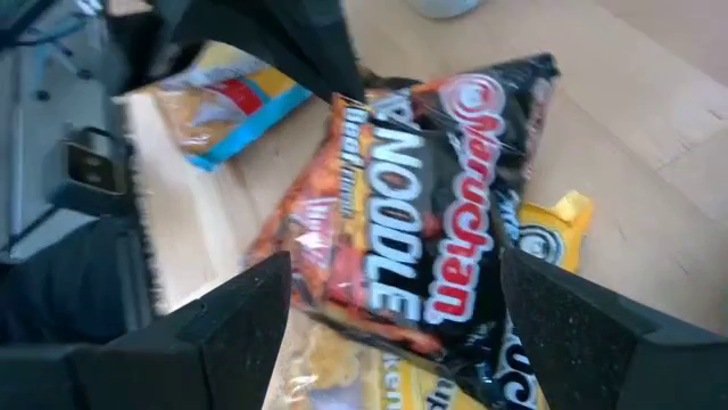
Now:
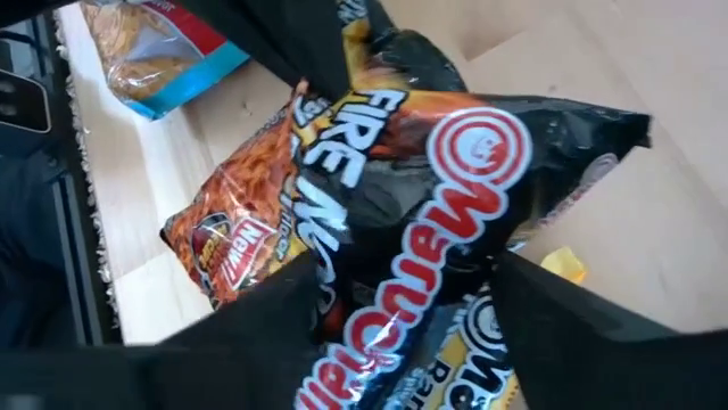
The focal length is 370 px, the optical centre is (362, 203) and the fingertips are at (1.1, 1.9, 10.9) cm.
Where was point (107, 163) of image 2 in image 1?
[166, 216]
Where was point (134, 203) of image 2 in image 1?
[188, 247]
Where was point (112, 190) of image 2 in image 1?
[169, 238]
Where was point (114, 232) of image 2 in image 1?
[170, 272]
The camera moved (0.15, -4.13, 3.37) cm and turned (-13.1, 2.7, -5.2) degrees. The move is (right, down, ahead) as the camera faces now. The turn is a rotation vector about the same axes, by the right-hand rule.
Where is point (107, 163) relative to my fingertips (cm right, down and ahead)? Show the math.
Match in image 1: (166, 216)
Lens distortion: small
With the camera's turn undone = (166, 216) rotated by (13.1, -2.7, 5.2) degrees = (141, 110)
Shift in y = 110 - 163 = -53 px
Pixels from centre = 110 - 203 = -93 px
Depth = (focal length × move down - pixels from centre × move ahead) / shift = (370 × (-4.13) - (-93) × 3.37) / (-53) = (-1528.1 - (-313.41)) / (-53) = -1214.69 / (-53) = 22.9 cm
Right of the camera = (x - centre x) × depth / focal length = (107 - 362) × 22.9 / 370 = -15.8 cm
Down from the camera = (y - centre y) × depth / focal length = (163 - 203) × 22.9 / 370 = -2.5 cm
From the fingertips = (right, down, depth) - fingertips = (-15.8, -2.5, 22.9) - (1.1, 1.9, 10.9) = (-16.9, -4.4, 12.0) cm
Would closing now pinch that exact spot? no
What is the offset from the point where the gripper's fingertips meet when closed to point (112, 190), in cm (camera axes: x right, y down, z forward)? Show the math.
Match in image 1: (169, 238)
Lens distortion: small
With the camera's turn undone = (169, 238) rotated by (13.1, -2.7, 5.2) degrees = (146, 134)
Shift in y = 134 - 190 = -56 px
Pixels from centre = 134 - 203 = -69 px
Depth = (focal length × move down - pixels from centre × move ahead) / shift = (370 × (-4.13) - (-69) × 3.37) / (-56) = (-1528.1 - (-232.53)) / (-56) = -1295.57 / (-56) = 23.1 cm
Right of the camera ≈ -15.8 cm
Down from the camera ≈ -0.8 cm
From the fingertips = (right, down, depth) - fingertips = (-15.8, -0.8, 23.1) - (1.1, 1.9, 10.9) = (-16.9, -2.7, 12.2) cm
Would closing now pinch that exact spot? no
